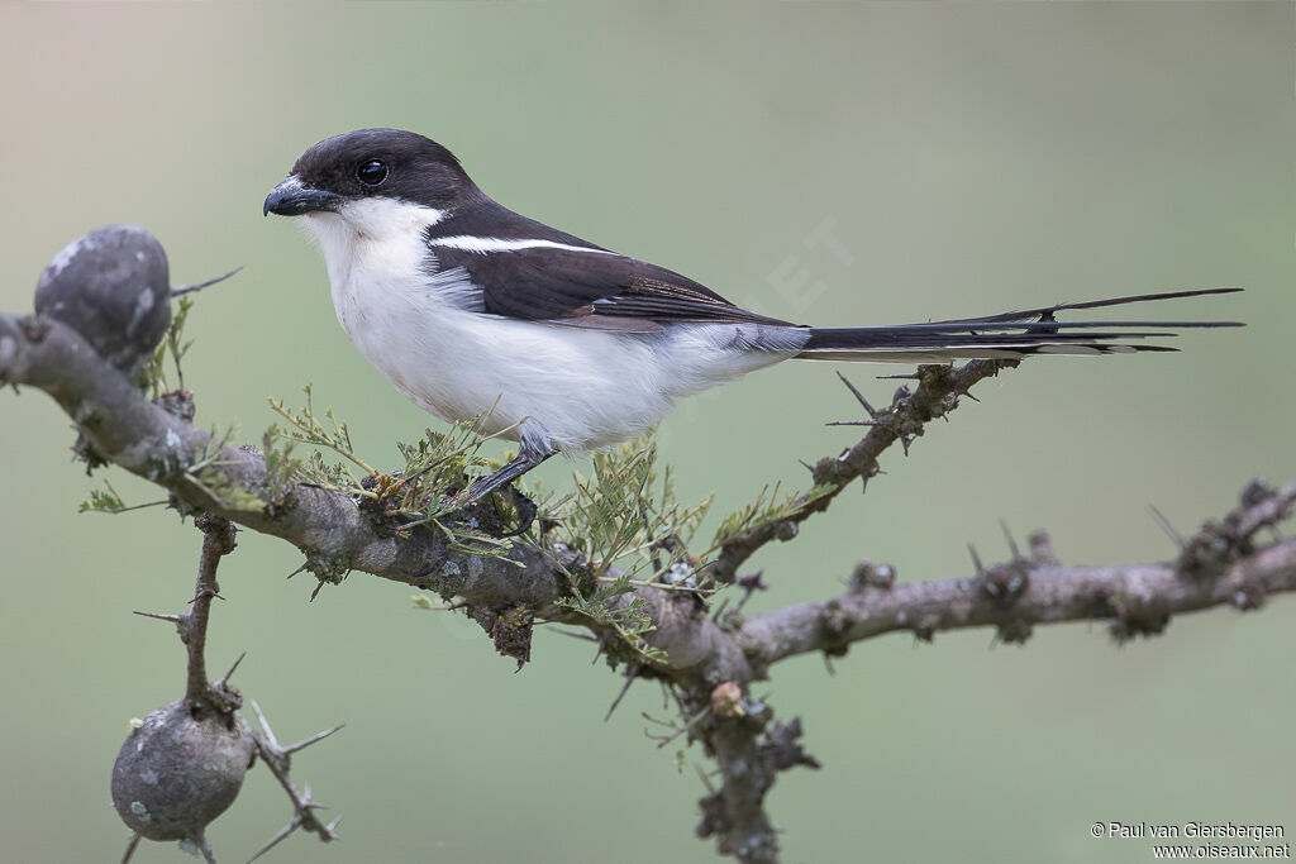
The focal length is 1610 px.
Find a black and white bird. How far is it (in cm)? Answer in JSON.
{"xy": [576, 309], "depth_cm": 32.4}
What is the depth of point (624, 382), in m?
0.326
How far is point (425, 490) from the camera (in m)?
0.265
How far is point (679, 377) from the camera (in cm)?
33.3
